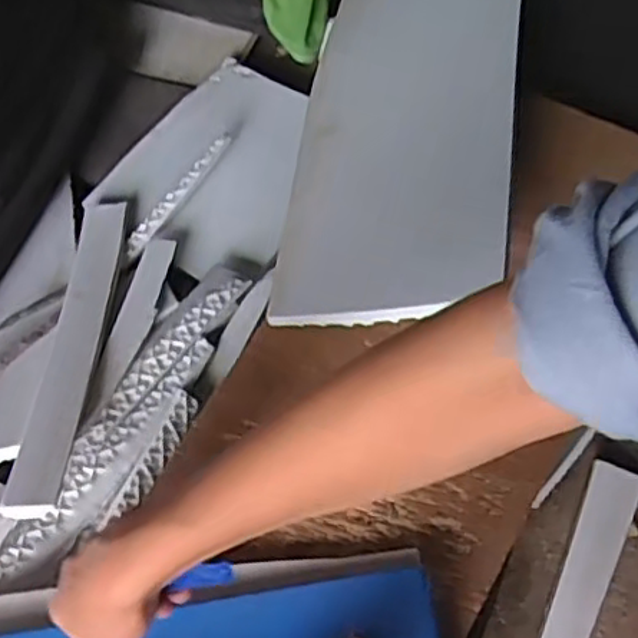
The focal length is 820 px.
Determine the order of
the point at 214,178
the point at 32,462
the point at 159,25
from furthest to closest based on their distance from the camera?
the point at 159,25, the point at 214,178, the point at 32,462

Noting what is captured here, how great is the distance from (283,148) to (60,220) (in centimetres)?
19.7

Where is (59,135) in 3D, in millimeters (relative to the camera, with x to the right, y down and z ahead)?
(-221, -155, 720)

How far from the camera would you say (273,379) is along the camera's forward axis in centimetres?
57.7

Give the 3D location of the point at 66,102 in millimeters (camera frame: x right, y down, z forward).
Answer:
(-216, -184, 723)

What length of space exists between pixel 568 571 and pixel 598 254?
15.74 inches

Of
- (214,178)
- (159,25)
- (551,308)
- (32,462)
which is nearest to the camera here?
(551,308)

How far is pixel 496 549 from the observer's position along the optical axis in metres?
0.53

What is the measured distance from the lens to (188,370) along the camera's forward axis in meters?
0.60

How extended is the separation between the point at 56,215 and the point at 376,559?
1.331ft

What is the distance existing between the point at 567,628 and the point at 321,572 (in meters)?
0.20

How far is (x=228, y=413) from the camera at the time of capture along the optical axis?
57.1 cm

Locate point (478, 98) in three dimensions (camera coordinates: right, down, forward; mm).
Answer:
(135, -185, 702)

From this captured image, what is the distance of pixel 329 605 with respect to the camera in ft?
1.61

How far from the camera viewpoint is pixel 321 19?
0.76 metres

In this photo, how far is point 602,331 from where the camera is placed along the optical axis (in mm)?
253

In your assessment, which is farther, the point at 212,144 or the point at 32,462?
the point at 212,144

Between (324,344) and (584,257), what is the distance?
0.33m

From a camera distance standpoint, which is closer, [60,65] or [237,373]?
[237,373]

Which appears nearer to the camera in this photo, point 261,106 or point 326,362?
point 326,362

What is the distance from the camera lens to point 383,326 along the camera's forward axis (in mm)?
556

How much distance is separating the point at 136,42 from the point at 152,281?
284mm

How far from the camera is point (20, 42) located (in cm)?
68.2
